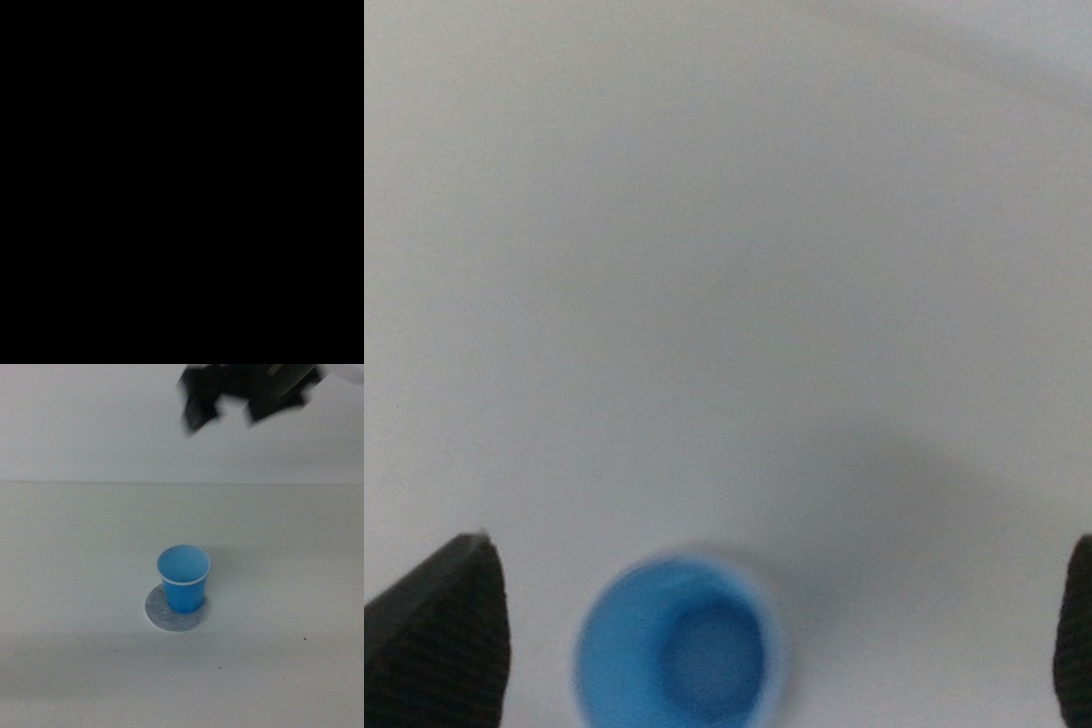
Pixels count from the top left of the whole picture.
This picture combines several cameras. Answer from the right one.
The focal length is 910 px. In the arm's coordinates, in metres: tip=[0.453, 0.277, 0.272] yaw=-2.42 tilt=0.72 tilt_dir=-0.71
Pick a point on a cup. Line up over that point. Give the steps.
Cup: at (687, 648)
Going straight down, the gripper lands at: (826, 679)
Gap right in the picture ≈ -0.055 m
Gap up in the picture ≈ 0.011 m
Picture right, in the arm's axes = (cos(yaw), sin(yaw)) = (cos(-2.42), sin(-2.42)) = (-0.751, -0.661)
Picture up, in the arm's axes = (-sin(yaw), cos(yaw)) = (0.661, -0.751)
Move = gap right * picture right + gap up * picture up = -0.055 * (-0.751, -0.661) + 0.011 * (0.661, -0.751) = (0.049, 0.028) m
New position = tip + move = (0.453, 0.277) + (0.049, 0.028) = (0.502, 0.305) m
Distance to move = sqrt(0.049^2 + 0.028^2) = 0.056 m
Lined up to begin with (within 0.02 m)? 0.056 >= 0.02, so no
